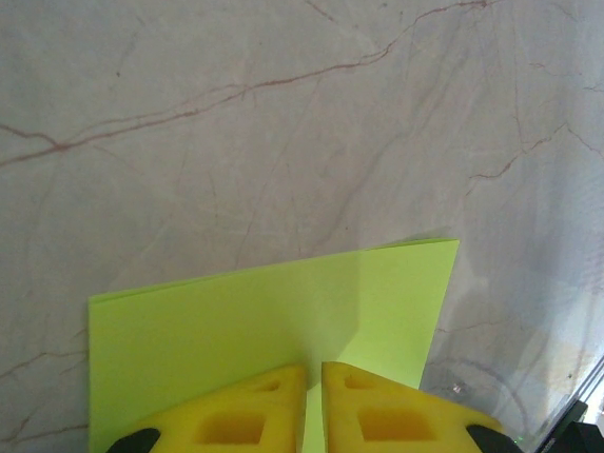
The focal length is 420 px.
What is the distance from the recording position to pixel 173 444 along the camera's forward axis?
2.33 inches

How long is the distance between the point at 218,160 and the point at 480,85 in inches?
3.06

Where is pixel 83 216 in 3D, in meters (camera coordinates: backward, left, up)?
(-0.053, 0.028, 0.001)

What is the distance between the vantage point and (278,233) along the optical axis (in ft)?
0.249

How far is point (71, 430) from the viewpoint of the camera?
0.060 metres

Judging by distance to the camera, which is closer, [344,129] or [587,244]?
[344,129]

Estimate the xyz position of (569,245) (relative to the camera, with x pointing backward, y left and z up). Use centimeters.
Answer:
(-21.0, -13.8, -1.0)

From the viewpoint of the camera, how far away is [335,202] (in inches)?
3.28

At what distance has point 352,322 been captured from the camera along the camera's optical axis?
0.324ft

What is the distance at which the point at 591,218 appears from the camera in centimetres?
22.5

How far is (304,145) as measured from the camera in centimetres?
7.3

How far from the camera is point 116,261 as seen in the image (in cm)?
5.8

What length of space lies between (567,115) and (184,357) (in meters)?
0.160

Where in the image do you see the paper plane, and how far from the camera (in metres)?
(291, 311), 0.083 metres

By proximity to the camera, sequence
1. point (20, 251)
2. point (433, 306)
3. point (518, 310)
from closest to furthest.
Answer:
point (20, 251), point (433, 306), point (518, 310)

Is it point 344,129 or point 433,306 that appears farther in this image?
point 433,306

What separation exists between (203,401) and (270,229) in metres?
0.032

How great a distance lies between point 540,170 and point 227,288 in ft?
0.438
